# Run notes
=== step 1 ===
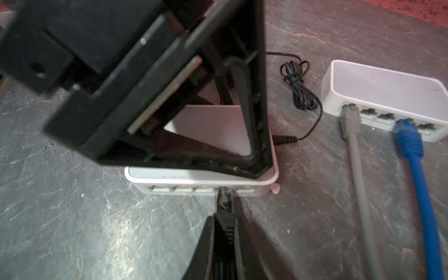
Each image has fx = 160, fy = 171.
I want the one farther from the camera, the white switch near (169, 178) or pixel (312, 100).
pixel (312, 100)
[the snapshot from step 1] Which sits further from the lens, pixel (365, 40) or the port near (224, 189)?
pixel (365, 40)
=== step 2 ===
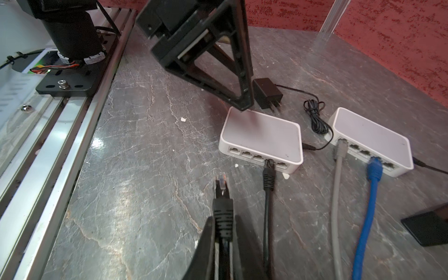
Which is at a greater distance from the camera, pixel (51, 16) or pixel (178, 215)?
pixel (51, 16)
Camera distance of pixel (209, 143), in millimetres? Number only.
214
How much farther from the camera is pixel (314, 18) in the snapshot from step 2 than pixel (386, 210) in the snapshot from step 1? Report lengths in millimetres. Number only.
518
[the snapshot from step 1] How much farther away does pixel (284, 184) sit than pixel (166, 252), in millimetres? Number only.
25
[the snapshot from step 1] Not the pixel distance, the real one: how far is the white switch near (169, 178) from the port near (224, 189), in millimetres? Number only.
35
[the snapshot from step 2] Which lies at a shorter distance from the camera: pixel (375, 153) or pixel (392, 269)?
pixel (392, 269)
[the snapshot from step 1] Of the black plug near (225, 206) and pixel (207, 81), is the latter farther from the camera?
No.
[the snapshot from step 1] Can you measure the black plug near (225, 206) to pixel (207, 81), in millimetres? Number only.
73
